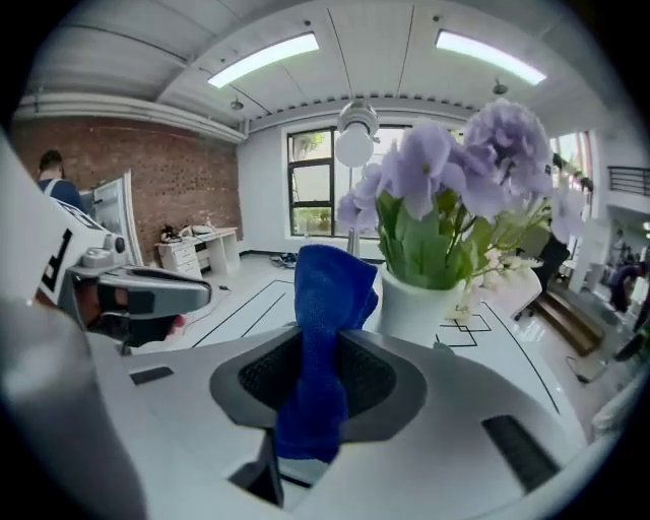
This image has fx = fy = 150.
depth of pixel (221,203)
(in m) ~2.74 meters
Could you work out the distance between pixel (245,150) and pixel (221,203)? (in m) ~1.28 meters
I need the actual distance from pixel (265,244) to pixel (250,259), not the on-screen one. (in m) ~0.49 meters
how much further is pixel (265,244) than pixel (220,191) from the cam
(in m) ~0.72 meters
